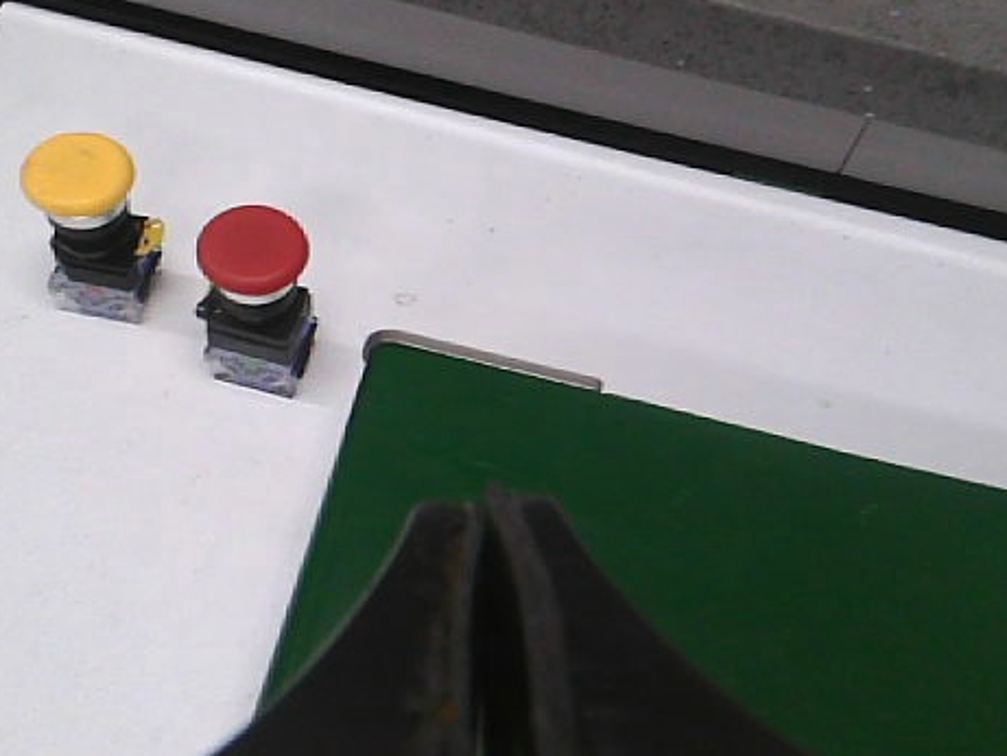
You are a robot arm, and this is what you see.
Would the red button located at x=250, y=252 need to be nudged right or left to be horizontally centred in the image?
Right

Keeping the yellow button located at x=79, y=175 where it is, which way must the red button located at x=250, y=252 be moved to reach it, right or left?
Left

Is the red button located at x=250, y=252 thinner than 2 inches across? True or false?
True

